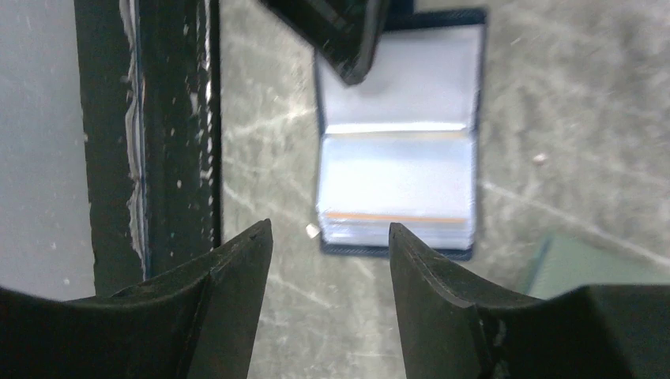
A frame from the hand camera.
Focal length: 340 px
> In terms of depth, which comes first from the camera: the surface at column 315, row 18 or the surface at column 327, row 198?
the surface at column 315, row 18
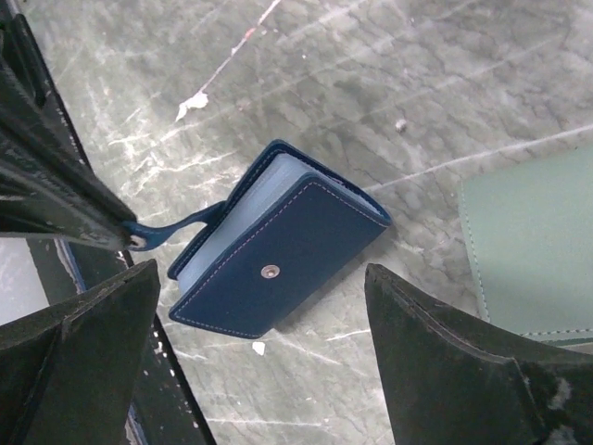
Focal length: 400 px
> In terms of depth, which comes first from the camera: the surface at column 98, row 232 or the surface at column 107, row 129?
the surface at column 98, row 232
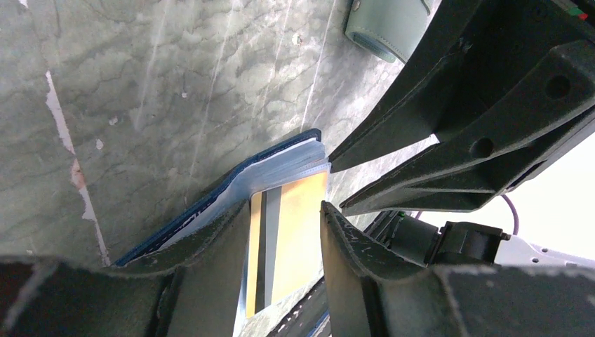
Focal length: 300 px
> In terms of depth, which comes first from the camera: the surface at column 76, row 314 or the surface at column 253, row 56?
the surface at column 76, row 314
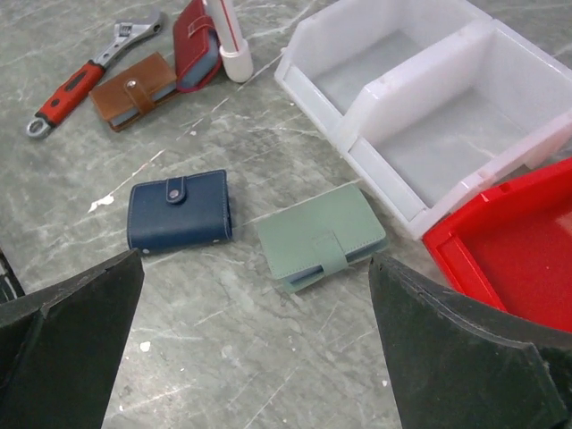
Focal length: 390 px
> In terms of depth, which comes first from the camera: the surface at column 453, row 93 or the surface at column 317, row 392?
the surface at column 317, row 392
